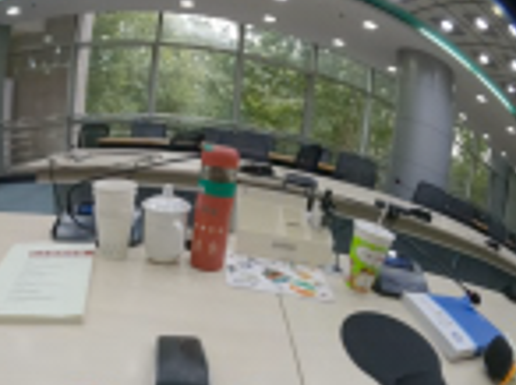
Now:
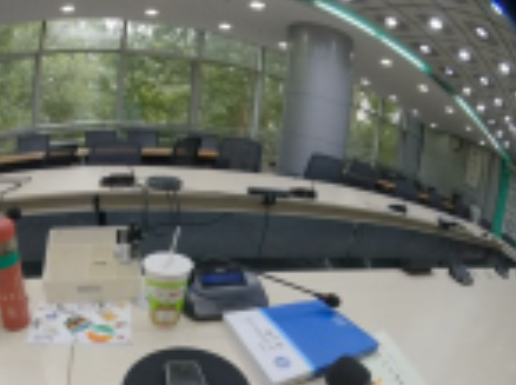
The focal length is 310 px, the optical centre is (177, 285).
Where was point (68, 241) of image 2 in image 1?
[257, 199]
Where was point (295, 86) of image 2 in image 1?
[404, 111]
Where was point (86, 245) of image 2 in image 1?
[276, 206]
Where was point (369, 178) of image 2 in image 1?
[465, 215]
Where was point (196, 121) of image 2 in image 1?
[309, 134]
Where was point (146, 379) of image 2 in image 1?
[366, 332]
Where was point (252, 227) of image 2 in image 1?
hidden
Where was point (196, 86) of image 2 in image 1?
[310, 99]
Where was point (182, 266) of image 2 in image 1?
[387, 234]
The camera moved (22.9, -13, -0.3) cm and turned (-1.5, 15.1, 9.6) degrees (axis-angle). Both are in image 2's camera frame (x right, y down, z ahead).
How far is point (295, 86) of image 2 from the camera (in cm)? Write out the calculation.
Same point in image 1: (404, 111)
Lens distortion: too large to triangulate
Estimated depth ≈ 338.4 cm
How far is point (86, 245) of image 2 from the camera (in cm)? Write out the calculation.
Same point in image 1: (276, 206)
Lens distortion: too large to triangulate
Estimated depth ≈ 71.7 cm
